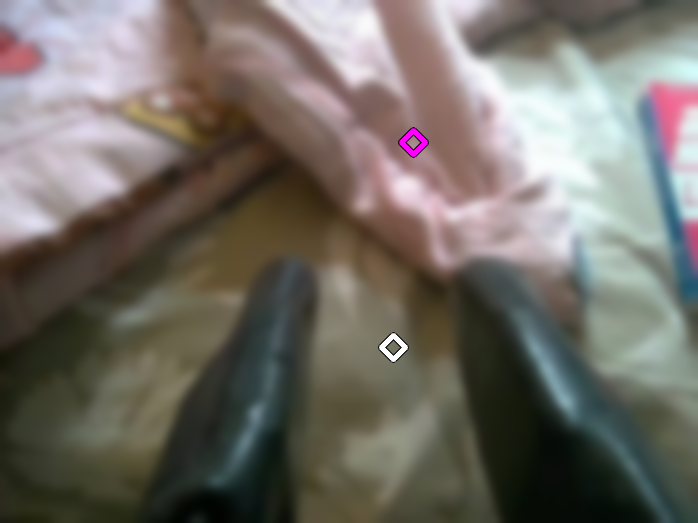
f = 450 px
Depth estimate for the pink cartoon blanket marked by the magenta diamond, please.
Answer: about 217mm
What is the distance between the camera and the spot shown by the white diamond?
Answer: about 184mm
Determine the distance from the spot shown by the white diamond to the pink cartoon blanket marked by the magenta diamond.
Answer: about 101mm
